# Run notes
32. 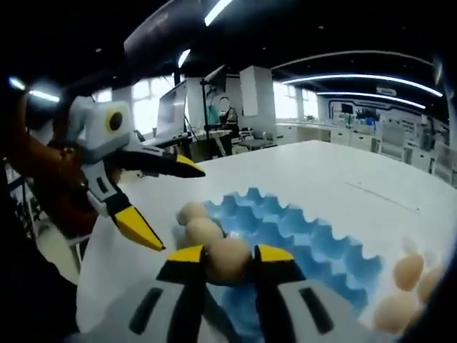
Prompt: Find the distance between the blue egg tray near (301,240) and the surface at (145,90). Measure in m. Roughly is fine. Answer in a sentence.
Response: The Euclidean distance from the blue egg tray near (301,240) to the surface at (145,90) measures 4.9 m.

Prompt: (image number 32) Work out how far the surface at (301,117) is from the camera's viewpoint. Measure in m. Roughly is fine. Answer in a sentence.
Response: From the lens, the surface at (301,117) is about 5.3 m away.

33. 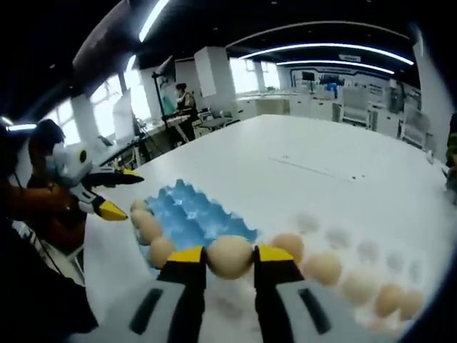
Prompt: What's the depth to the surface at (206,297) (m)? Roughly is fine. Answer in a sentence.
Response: As far as I can tell, the surface at (206,297) is 0.1 m from the camera.

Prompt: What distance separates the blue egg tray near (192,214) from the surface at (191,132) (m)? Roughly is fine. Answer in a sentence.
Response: In the real scene, the blue egg tray near (192,214) and the surface at (191,132) are separated by 2.6 m, point to point.

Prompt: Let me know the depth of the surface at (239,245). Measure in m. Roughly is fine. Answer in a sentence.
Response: The distance between the lens and the surface at (239,245) is 0.1 m.

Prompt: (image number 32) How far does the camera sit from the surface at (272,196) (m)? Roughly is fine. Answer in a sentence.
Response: The surface at (272,196) lies at roughly 0.2 m from the camera.

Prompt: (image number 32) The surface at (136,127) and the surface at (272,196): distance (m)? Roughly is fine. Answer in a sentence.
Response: Taking depth into account, the surface at (136,127) and the surface at (272,196) are 4.6 m apart.

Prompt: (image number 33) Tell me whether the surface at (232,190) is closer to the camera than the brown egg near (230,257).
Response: No

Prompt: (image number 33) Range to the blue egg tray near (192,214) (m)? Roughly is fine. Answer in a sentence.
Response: The range from the camera to the blue egg tray near (192,214) is 0.2 m.

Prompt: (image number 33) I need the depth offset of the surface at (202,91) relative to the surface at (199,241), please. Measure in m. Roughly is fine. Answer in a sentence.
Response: The depth of the surface at (202,91) exceeds that of the surface at (199,241) by 3.8 m.

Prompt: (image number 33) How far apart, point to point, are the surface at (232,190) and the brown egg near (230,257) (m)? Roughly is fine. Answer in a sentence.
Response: The direct distance between the surface at (232,190) and the brown egg near (230,257) works out to 0.2 m.

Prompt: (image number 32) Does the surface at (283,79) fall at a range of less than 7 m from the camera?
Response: Yes

